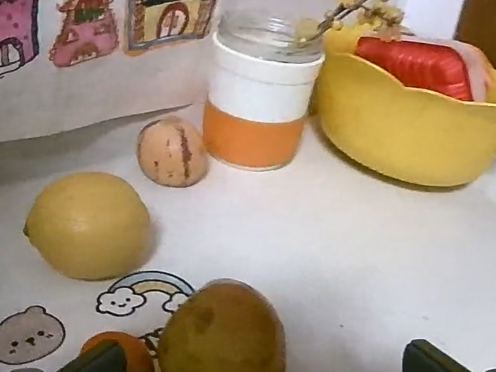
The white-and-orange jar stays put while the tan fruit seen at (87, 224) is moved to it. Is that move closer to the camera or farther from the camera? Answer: farther
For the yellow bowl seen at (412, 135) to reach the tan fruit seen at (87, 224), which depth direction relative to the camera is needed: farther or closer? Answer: closer
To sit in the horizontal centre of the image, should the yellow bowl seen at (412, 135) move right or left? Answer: left
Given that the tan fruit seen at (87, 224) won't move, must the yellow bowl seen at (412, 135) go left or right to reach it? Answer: left
